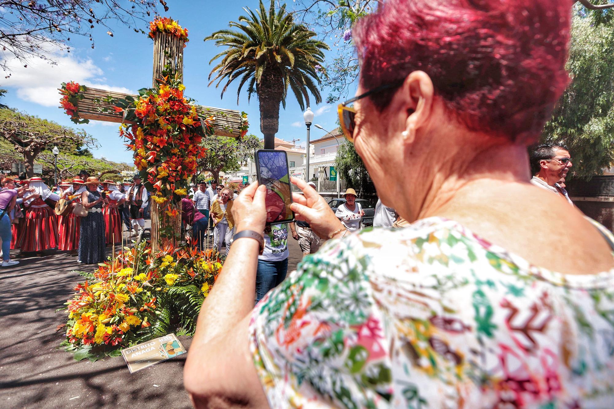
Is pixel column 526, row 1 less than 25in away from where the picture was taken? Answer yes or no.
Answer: no
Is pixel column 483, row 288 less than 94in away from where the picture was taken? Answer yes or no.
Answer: yes
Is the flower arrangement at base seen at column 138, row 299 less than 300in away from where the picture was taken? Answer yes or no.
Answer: yes
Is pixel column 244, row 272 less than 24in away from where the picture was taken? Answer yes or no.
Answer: no
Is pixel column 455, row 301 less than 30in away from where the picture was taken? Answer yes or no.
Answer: no
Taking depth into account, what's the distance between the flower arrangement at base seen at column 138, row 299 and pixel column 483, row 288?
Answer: 3.290m
